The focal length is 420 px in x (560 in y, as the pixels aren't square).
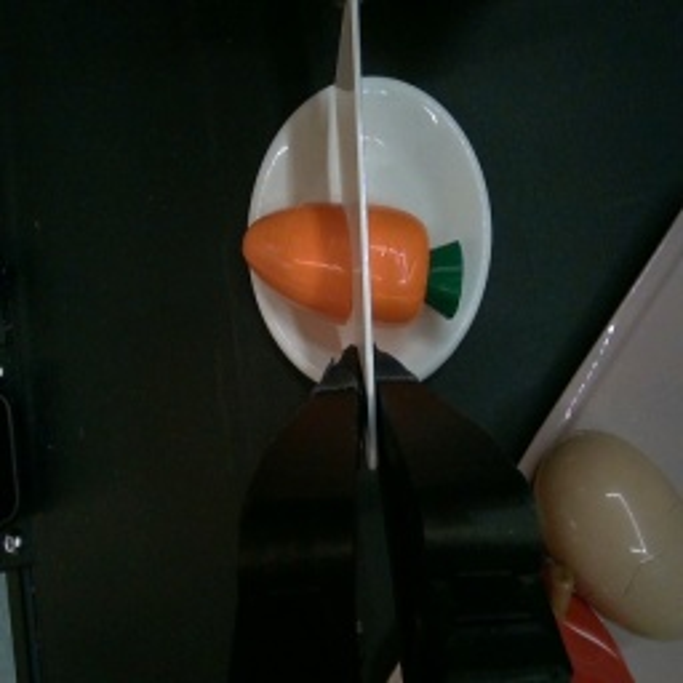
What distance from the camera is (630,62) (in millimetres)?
203

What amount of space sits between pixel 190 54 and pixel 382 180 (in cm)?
11.6

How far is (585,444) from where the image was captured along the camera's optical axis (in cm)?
16.5

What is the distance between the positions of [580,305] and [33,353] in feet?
0.903

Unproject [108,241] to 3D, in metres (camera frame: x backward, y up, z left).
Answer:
(-0.218, 0.040, 0.122)

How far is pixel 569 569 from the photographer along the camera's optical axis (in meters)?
0.158

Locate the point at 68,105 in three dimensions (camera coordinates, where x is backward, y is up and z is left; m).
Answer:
(-0.226, 0.097, 0.149)

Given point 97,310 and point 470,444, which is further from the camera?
point 97,310

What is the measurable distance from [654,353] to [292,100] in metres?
0.199

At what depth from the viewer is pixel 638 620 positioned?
0.497ft

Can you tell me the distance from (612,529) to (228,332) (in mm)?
175

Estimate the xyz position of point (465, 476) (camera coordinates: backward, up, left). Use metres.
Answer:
(-0.077, -0.019, -0.023)

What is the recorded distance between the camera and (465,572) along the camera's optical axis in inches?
2.82

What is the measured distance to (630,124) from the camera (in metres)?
0.201

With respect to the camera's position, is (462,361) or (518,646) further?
(462,361)

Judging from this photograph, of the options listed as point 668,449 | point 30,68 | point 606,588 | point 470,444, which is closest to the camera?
point 470,444

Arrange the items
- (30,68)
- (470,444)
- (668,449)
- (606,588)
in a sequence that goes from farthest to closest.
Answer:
(30,68)
(668,449)
(606,588)
(470,444)

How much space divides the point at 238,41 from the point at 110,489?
0.185 metres

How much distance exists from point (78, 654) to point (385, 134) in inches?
9.57

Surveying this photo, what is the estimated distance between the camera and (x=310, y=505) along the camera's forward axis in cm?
7.3

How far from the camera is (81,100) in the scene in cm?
22.6

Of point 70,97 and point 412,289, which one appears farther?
point 70,97

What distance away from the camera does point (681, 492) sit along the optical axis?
0.190 metres
